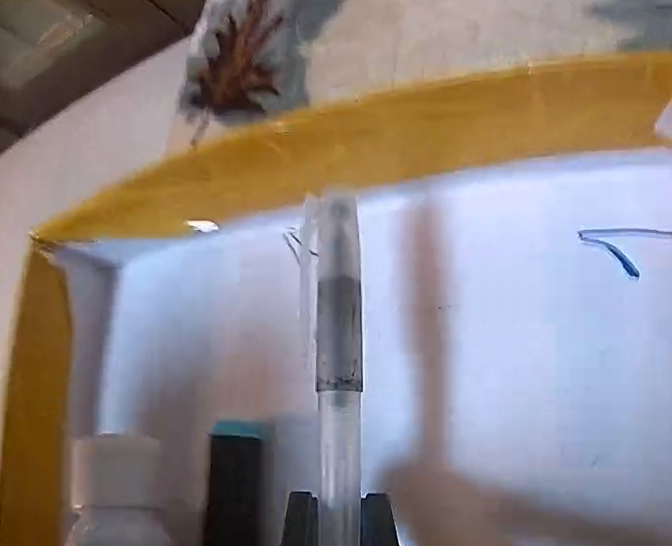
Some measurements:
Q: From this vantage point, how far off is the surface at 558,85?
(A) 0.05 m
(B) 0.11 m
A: B
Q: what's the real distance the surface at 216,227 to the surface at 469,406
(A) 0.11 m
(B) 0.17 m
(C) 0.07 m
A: A
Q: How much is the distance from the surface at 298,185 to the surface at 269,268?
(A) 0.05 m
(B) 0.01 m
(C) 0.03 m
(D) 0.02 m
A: C
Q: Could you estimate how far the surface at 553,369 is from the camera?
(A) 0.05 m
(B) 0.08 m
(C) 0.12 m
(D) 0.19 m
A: C
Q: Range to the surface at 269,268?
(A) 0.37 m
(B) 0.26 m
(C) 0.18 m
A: C
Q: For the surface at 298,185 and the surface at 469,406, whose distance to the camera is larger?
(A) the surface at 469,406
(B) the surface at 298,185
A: B
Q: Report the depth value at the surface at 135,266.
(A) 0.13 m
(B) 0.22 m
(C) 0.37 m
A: B
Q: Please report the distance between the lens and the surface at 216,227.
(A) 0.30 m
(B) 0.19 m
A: B
